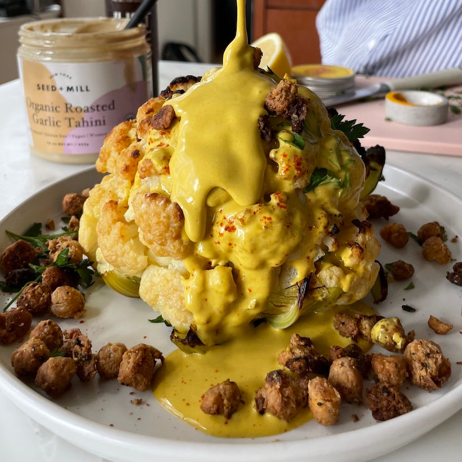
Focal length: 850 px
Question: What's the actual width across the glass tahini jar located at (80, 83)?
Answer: The glass tahini jar located at (80, 83): about 8.5 centimeters.

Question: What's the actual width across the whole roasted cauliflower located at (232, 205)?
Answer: The whole roasted cauliflower located at (232, 205): about 13.7 centimeters.

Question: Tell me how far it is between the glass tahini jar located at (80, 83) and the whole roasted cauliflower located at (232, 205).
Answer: ~20.1 centimeters

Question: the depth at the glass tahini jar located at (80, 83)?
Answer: I'd estimate 54.2 centimeters.

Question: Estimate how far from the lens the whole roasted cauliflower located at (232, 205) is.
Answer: The depth is 38.7 centimeters.

